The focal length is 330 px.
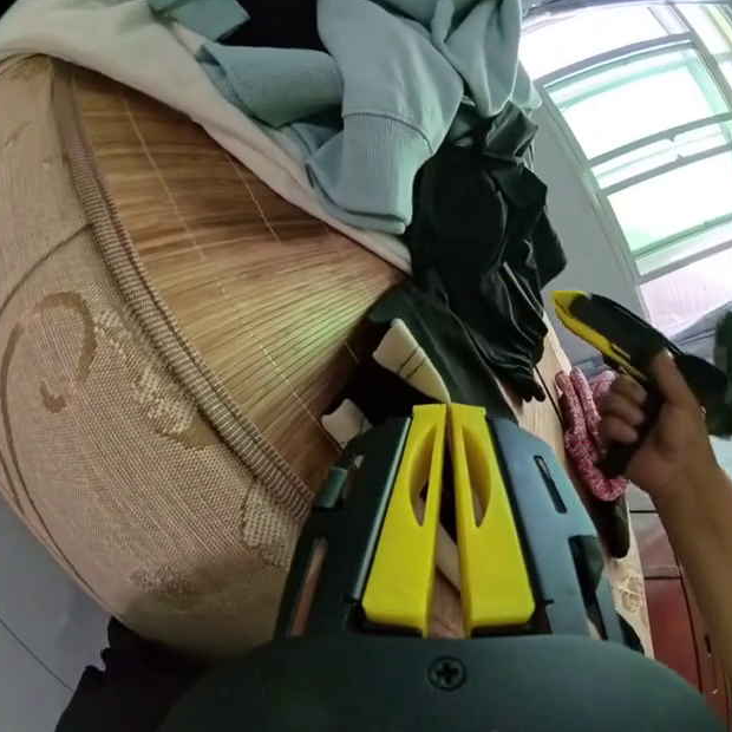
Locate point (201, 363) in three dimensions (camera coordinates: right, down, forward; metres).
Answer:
(-0.081, -0.003, 0.158)

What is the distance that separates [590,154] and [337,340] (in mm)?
2679

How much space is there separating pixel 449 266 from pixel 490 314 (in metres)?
0.144

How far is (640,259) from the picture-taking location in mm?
1911

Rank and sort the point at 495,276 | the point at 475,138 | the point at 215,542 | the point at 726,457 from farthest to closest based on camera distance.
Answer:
the point at 726,457
the point at 495,276
the point at 475,138
the point at 215,542

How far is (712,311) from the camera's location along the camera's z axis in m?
1.670

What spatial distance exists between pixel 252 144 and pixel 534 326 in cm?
58.6

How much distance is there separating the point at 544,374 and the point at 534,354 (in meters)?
0.280

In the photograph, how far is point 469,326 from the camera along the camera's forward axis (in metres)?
0.504

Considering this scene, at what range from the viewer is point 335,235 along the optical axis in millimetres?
317

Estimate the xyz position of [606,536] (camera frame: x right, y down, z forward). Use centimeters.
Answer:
(74.2, 53.1, 77.2)

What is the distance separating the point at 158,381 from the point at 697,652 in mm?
1442

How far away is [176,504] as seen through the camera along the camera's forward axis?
135mm

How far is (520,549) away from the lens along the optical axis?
61 millimetres

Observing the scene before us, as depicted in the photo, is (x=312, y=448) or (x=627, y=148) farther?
(x=627, y=148)

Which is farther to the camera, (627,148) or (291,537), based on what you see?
(627,148)

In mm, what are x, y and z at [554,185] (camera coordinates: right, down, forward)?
(1211, -1305, 1907)

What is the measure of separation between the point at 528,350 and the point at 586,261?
198.8 centimetres

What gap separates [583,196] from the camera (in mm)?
1849

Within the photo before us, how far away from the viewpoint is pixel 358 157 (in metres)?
0.230

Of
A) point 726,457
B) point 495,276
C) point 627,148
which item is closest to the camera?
point 495,276

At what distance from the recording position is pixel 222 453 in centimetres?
15.0

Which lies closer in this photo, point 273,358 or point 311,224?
point 273,358
